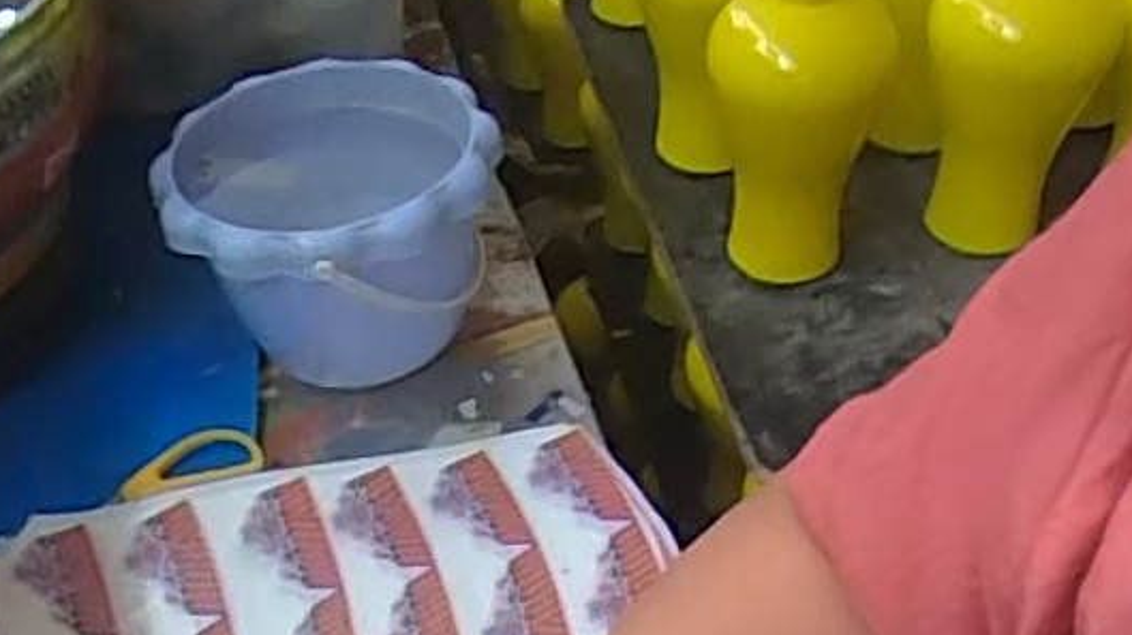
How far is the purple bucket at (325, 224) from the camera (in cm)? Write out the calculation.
Opposite edges: (150, 171), (496, 171)
Real size ~ 17.3 cm
Apparent size = 496 - 150 = 346 px
Focal length ~ 1280 px
Distance = focal length * real size / apparent size = 1280 * 17.3 / 346 = 64.0 cm
